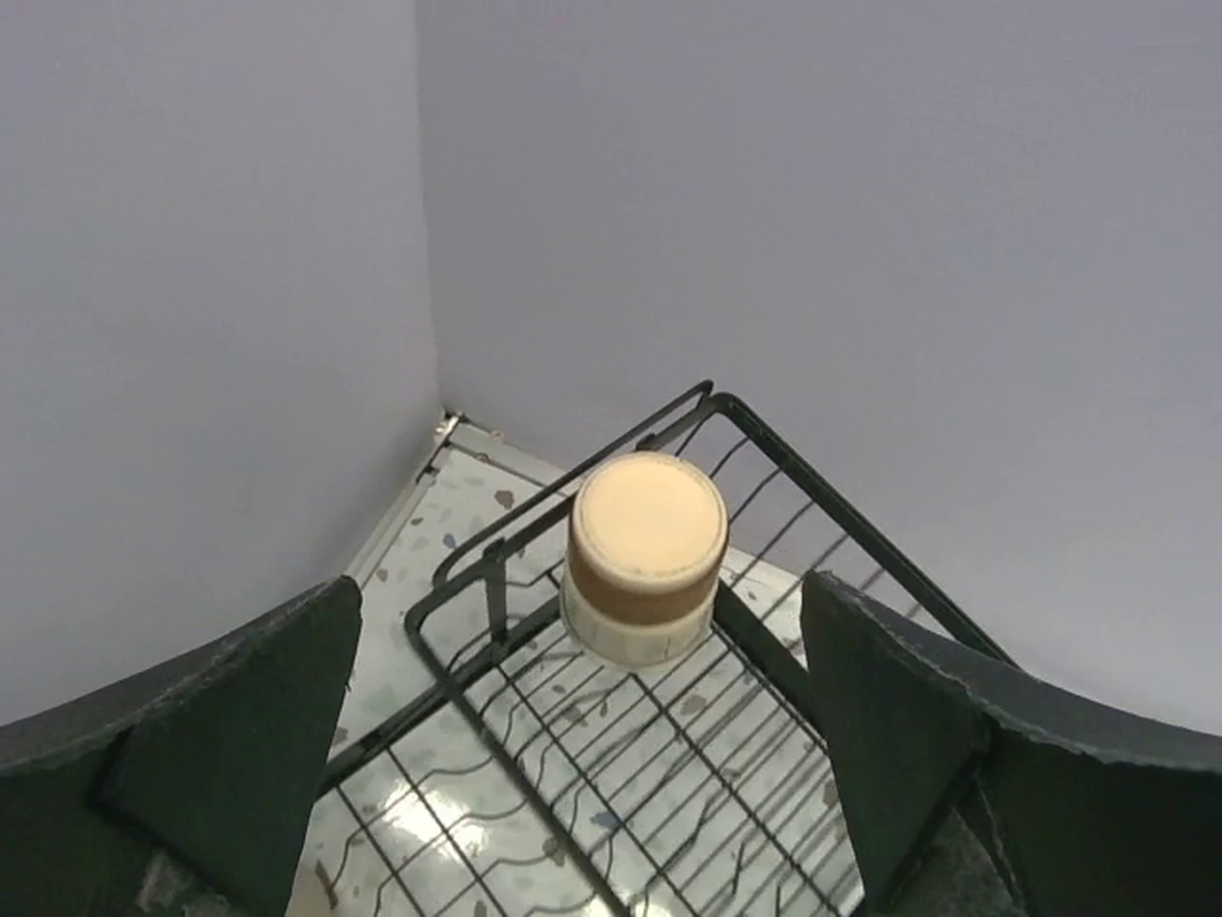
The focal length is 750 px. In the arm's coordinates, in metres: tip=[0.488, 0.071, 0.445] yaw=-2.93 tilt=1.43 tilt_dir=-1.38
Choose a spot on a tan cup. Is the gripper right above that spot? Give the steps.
Tan cup: pixel (646, 524)
Going straight down, the gripper lands at: (507, 842)
Offset right in the picture: about 0.039 m
Offset up in the picture: about 0.087 m
Picture right, in the arm's axes = (cos(yaw), sin(yaw)) = (cos(-2.93), sin(-2.93)) = (-0.978, -0.210)
Picture up, in the arm's axes = (-sin(yaw), cos(yaw)) = (0.210, -0.978)
Move = offset right * picture right + offset up * picture up = 0.039 * (-0.978, -0.210) + 0.087 * (0.210, -0.978) = (-0.020, -0.093) m
Goal = tip + move = (0.488, 0.071) + (-0.020, -0.093) = (0.468, -0.022) m
Distance to move = sqrt((-0.020)^2 + (-0.093)^2) = 0.095 m
Lined up (within 0.02 m)? 0.095 >= 0.02, so no
